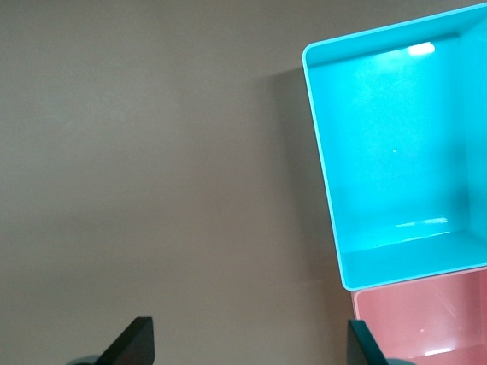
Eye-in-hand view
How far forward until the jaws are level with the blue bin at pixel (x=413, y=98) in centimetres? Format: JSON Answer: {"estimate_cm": 34.5}
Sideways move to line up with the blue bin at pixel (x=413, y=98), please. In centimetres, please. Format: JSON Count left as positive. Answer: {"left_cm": -21.8}
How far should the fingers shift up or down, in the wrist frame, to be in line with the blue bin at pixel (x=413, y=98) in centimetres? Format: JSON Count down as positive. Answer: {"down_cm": -18.1}
